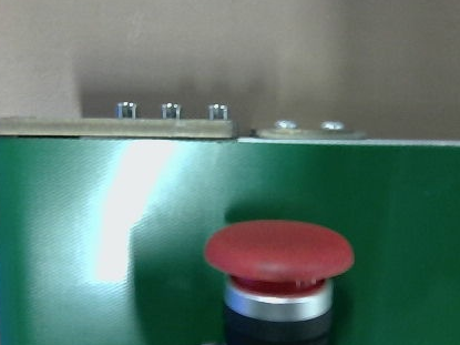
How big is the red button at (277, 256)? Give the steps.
Physical size ~ 3.9 cm
Edge pixels: (205, 256), (353, 256)
Size in the image = 353 - 205 = 148 px
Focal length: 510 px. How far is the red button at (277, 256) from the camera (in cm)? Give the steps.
Distance from the camera = focal length * physical size / size in the image = 510 * 3.9 / 148 = 13.4 cm
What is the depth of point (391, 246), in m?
0.162
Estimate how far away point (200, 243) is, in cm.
16.2
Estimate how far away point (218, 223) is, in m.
0.161
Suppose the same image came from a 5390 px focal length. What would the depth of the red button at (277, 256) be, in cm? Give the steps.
Distance from the camera = focal length * physical size / size in the image = 5390 * 3.9 / 148 = 142.0 cm
